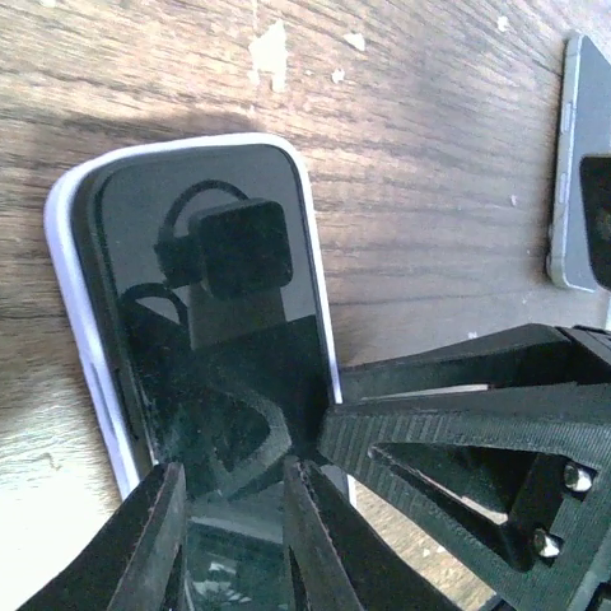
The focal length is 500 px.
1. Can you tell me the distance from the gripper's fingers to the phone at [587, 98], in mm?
About 334 millimeters.
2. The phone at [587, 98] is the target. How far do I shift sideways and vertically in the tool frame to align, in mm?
213 millimeters to the right and 62 millimeters up.
